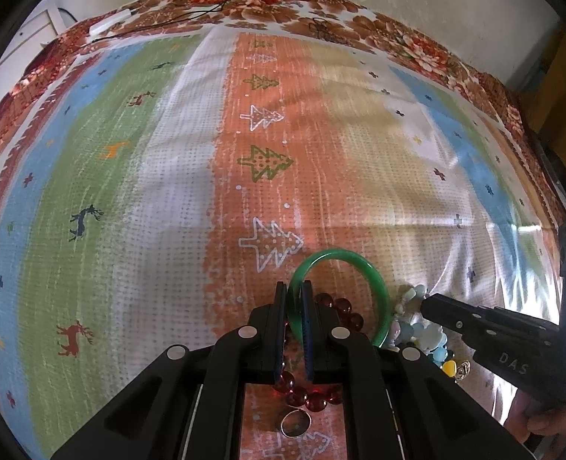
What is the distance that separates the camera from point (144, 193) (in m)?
0.145

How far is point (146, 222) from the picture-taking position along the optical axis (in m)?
0.136

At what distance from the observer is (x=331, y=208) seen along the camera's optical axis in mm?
168

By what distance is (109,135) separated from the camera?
162 millimetres

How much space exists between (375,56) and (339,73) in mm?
228

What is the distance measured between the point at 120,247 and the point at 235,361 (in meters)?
0.114

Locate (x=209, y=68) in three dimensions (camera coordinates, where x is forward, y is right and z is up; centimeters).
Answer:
(23.0, -9.7, 20.8)

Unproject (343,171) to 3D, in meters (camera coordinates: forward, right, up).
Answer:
(0.186, 0.051, 0.050)

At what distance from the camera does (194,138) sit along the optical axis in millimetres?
176

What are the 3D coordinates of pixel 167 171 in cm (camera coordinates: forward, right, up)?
(15.7, -8.9, 4.5)

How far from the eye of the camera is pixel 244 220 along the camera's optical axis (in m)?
0.151

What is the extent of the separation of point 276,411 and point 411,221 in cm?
17.6

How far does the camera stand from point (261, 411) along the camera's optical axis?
10.0 centimetres

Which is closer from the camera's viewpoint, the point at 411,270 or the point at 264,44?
the point at 411,270

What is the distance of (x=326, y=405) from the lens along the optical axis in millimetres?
104

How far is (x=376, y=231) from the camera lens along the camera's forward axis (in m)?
0.165

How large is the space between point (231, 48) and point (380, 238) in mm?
343

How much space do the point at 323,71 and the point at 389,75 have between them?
172 millimetres

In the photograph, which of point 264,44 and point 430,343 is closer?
point 430,343

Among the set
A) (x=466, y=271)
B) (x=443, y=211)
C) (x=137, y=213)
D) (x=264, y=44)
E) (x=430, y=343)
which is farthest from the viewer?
(x=264, y=44)

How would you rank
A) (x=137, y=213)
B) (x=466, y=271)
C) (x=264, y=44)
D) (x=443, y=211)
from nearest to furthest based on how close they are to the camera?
(x=137, y=213) < (x=466, y=271) < (x=443, y=211) < (x=264, y=44)

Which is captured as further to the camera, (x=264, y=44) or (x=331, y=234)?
(x=264, y=44)

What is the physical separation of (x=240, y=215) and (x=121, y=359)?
12.4cm
